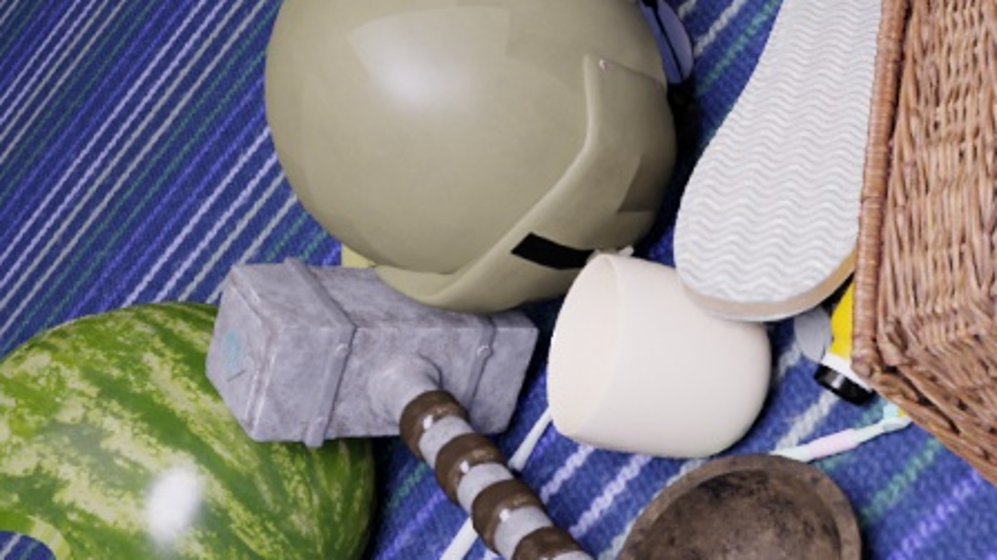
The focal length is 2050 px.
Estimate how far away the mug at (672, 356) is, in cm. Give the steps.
Edges: (547, 356), (771, 356)
Actual size ≈ 11.8 cm
Size in the image = 771 - 547 = 224 px
Depth = focal length * actual size / size in the image = 2050 * 11.8 / 224 = 108.0 cm
